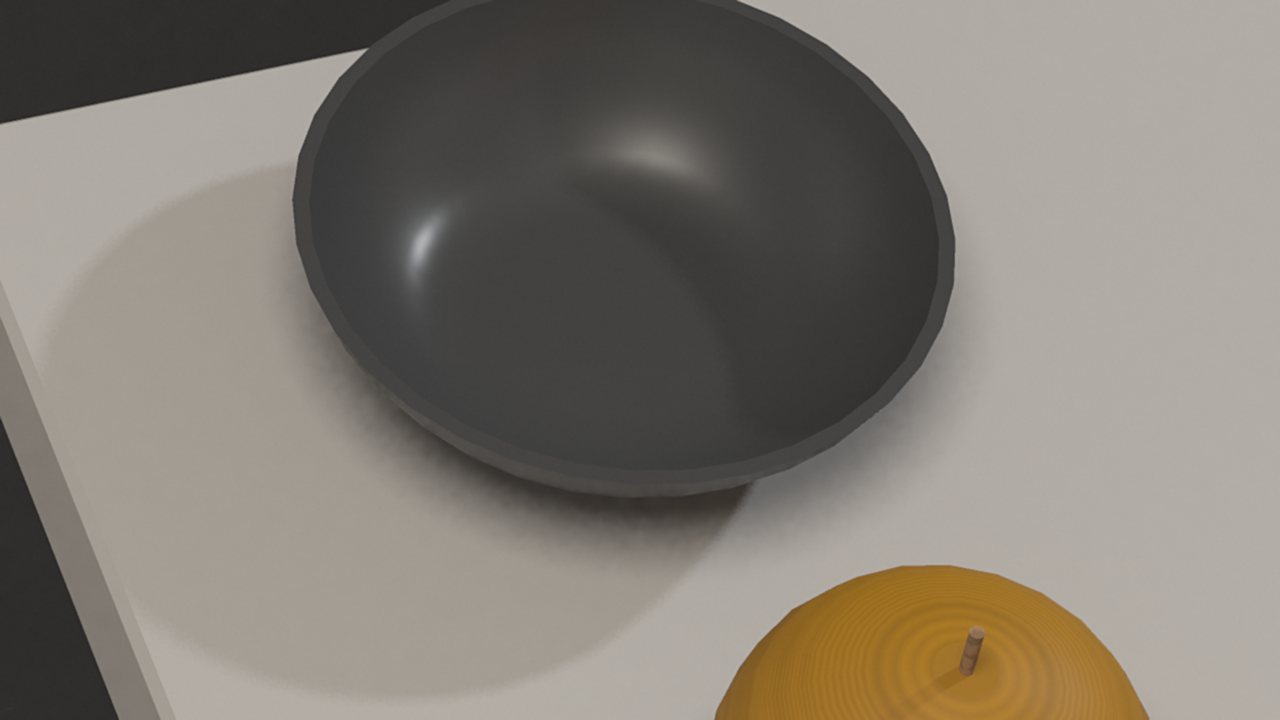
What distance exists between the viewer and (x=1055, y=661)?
2.828ft

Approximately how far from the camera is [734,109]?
39.29 inches

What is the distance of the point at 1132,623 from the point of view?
3.129 feet

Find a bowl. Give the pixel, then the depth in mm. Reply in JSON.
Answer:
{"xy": [623, 239], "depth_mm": 991}

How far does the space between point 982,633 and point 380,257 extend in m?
0.171

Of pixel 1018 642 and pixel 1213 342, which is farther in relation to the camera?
pixel 1213 342

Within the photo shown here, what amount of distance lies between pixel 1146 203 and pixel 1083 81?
32mm

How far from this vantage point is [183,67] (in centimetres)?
118.6

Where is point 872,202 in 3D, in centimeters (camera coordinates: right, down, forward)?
(4.2, -2.9, 98.3)

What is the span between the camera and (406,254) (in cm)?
97.7

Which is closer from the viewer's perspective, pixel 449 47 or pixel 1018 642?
pixel 1018 642

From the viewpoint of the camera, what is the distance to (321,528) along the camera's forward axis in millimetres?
946

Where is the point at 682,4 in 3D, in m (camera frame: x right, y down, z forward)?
(0.008, -0.066, 0.994)

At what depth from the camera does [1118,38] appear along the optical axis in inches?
41.09

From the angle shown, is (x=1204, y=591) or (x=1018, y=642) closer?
(x=1018, y=642)

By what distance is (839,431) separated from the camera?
933 millimetres

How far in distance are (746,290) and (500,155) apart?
0.052 m

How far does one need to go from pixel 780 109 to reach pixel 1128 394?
8.3 cm
